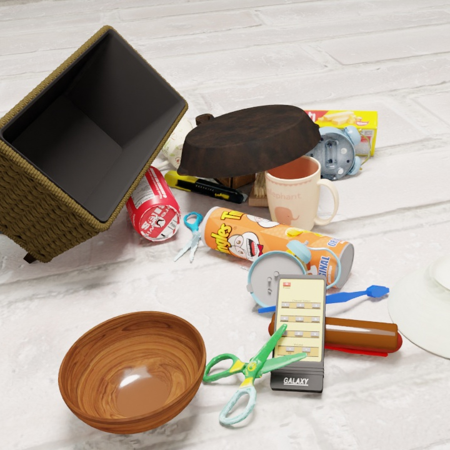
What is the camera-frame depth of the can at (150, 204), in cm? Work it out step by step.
Opposite edges: (142, 178), (172, 236)
Physical size parallel to the image plane ≈ 10.4 cm
Apparent size = √((172 − 142)² + (236 − 178)²) = 65 px
Focal length ≈ 570 px
Distance = focal length × physical size ÷ apparent size = 570 × 10.4 ÷ 65 = 91.2 cm
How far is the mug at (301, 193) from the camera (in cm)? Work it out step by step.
Opposite edges: (266, 193), (338, 193)
Physical size parallel to the image plane ≈ 10.8 cm
Apparent size = 338 − 266 = 72 px
Distance = focal length × physical size ÷ apparent size = 570 × 10.8 ÷ 72 = 85.5 cm
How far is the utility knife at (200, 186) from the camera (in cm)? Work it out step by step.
Opposite edges: (164, 176), (246, 198)
Physical size parallel to the image plane ≈ 14.5 cm
Apparent size = √((246 − 164)² + (198 − 176)²) = 85 px
Distance = focal length × physical size ÷ apparent size = 570 × 14.5 ÷ 85 = 97.2 cm
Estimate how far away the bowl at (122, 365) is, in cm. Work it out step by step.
Opposite edges: (58, 373), (204, 373)
Physical size parallel to the image plane ≈ 15.1 cm
Apparent size = 204 − 58 = 146 px
Distance = focal length × physical size ÷ apparent size = 570 × 15.1 ÷ 146 = 59.0 cm
